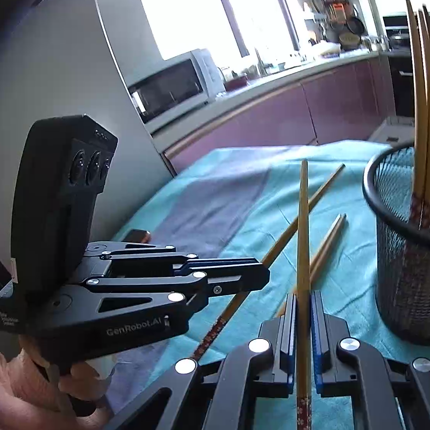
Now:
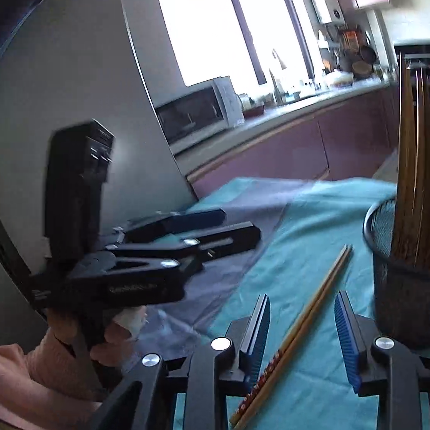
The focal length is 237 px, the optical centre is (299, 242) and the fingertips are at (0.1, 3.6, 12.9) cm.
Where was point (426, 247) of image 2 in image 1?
out of view
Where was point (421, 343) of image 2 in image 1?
out of view
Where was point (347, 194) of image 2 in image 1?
[337, 156]
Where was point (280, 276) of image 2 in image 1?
[260, 254]
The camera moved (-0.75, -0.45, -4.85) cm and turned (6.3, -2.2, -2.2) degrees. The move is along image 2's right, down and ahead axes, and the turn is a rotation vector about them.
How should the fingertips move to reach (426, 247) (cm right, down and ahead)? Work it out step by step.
Same point in image 1: out of view, so can't triangulate
Depth ≈ 15.6 cm
Right of the camera ≈ 9.3 cm
Down from the camera ≈ 0.4 cm
From the fingertips = (right, down, depth) - fingertips = (9.3, 0.4, 15.6) - (0.1, 3.6, 12.9) = (9.2, -3.2, 2.7) cm
Between the fingers? no
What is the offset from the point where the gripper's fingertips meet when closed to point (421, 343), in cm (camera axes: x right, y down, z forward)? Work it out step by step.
Same point in image 1: out of view, so can't triangulate
Depth ≈ 16.1 cm
Right of the camera ≈ 9.9 cm
Down from the camera ≈ 8.2 cm
From the fingertips = (right, down, depth) - fingertips = (9.9, 8.2, 16.1) - (0.1, 3.6, 12.9) = (9.8, 4.6, 3.2) cm
Between the fingers? no
